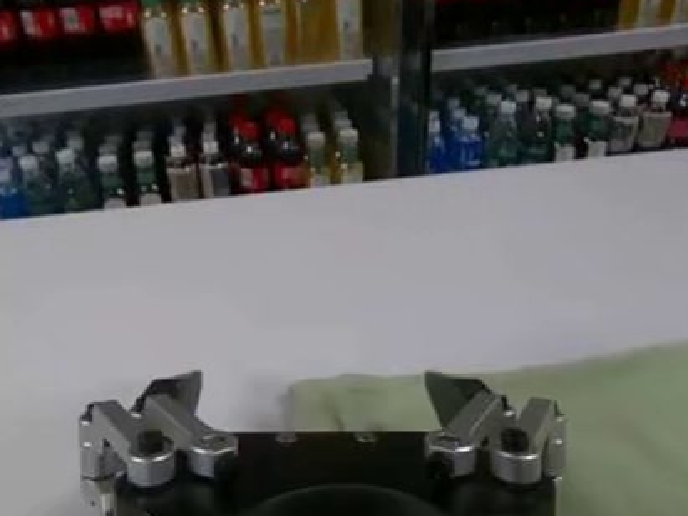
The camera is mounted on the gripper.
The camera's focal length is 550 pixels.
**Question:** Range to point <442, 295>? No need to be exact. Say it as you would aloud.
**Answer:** thirty-two centimetres

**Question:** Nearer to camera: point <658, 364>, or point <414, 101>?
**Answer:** point <658, 364>

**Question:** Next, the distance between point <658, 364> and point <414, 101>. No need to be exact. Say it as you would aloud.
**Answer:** eighty-four centimetres

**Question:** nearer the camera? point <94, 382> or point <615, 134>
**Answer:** point <94, 382>

